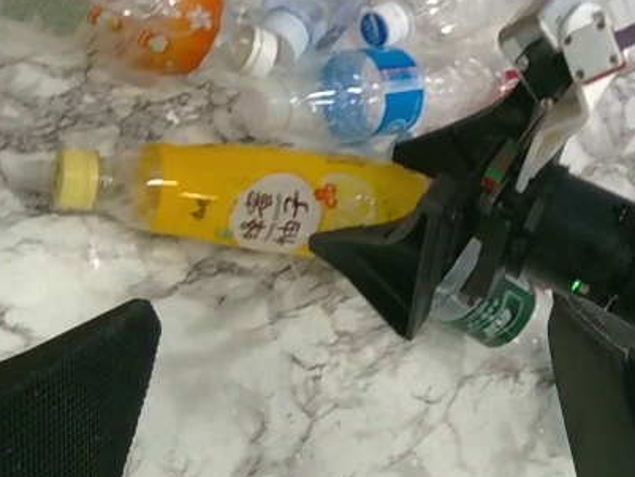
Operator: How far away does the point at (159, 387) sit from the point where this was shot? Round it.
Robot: Around 39 centimeters.
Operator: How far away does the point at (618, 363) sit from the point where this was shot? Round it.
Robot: Around 11 centimeters.
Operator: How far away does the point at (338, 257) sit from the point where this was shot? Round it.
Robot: Around 37 centimeters.
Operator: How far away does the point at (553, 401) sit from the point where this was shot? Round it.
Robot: Around 60 centimeters.
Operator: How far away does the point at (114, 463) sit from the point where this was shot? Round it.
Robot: Around 13 centimeters.
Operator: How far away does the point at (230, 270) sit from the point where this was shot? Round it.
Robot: Around 43 centimeters.
